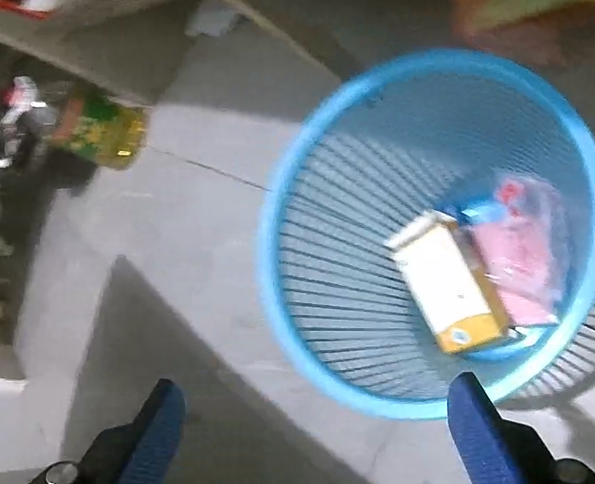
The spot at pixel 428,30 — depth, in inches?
Around 21.6 in

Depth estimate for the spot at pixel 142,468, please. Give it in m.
Around 0.080 m

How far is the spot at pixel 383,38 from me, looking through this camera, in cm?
Around 59.7 cm

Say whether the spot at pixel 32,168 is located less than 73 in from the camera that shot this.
Yes

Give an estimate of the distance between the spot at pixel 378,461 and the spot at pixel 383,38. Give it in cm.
Around 56.7 cm

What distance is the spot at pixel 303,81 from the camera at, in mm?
Around 701 mm

